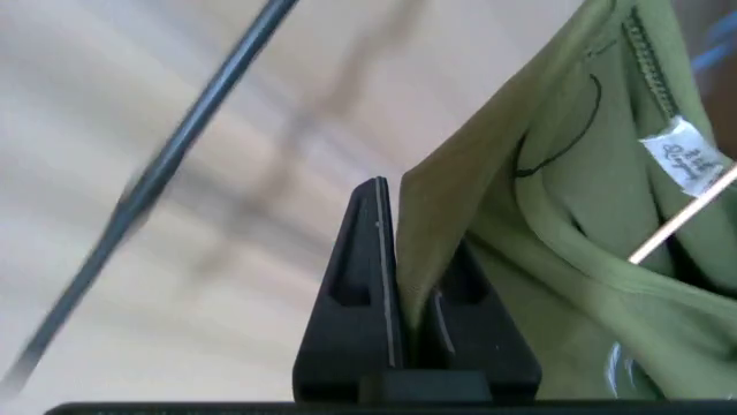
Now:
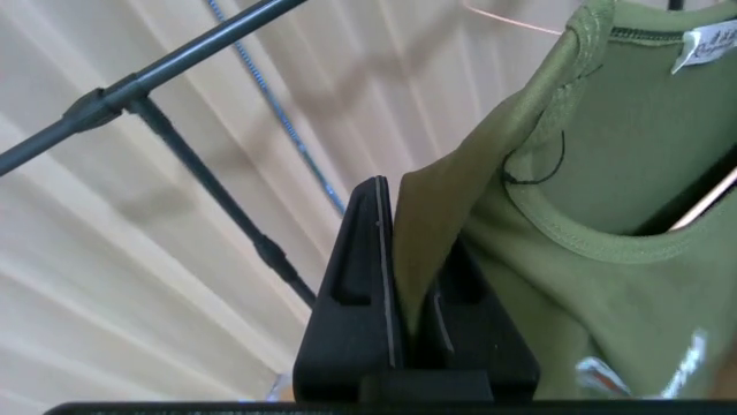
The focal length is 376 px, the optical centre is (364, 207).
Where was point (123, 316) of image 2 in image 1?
[221, 389]
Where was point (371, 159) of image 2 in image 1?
[389, 151]
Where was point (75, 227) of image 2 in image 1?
[146, 327]
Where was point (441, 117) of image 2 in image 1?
[441, 81]
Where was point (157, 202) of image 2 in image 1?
[208, 275]
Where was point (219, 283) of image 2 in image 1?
[293, 324]
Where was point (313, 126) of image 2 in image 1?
[323, 144]
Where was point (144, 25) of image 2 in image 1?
[130, 119]
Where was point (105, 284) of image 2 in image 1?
[193, 367]
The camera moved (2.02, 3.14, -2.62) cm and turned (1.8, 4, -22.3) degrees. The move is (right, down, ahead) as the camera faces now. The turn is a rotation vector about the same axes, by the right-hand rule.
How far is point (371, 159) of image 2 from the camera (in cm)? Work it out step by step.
Same point in image 1: (389, 151)
Lens distortion: small
Corrected for the turn = (389, 151) rotated by (-1.8, -4, 22.3) degrees = (380, 171)
Disparity in y = 171 − 159 = 12 px
Pixels from centre = 171 − 207 = -36 px
Depth = (focal length × move down − pixels from centre × move ahead) ÷ disparity = (376 × 3.14 − (-36) × (-2.62)) ÷ 12 = (1180.64 − 94.32) ÷ 12 = 1086.32 ÷ 12 = 90.5 cm
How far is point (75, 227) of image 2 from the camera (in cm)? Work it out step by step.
Same point in image 1: (146, 327)
Lens distortion: small
Corrected for the turn = (146, 327) rotated by (-1.8, -4, 22.3) degrees = (74, 243)
Disparity in y = 243 − 227 = 16 px
Pixels from centre = 243 − 207 = 36 px
Depth = (focal length × move down − pixels from centre × move ahead) ÷ disparity = (376 × 3.14 − 36 × (-2.62)) ÷ 16 = (1180.64 − (-94.32)) ÷ 16 = 1274.96 ÷ 16 = 79.7 cm
